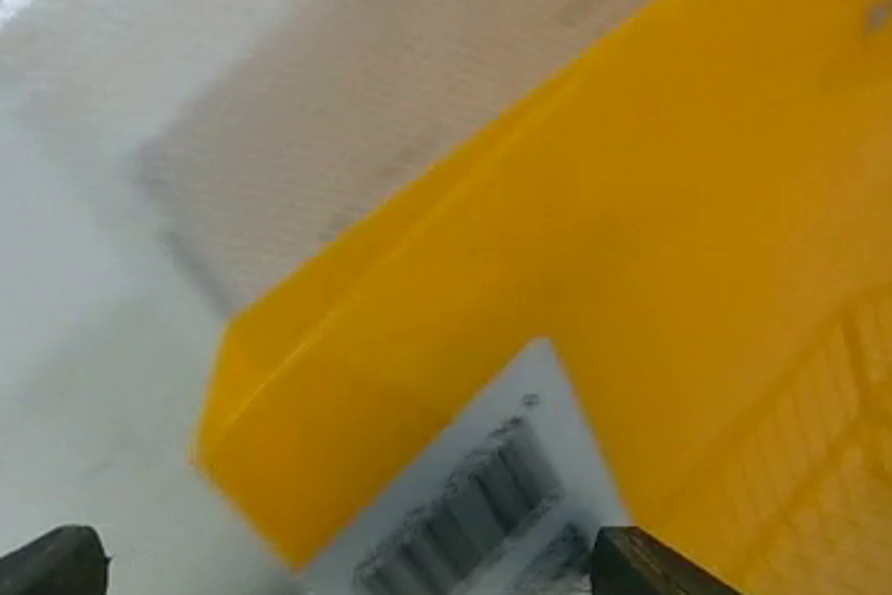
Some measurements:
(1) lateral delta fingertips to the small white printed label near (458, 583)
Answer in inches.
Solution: Roughly 0.6 inches to the right.
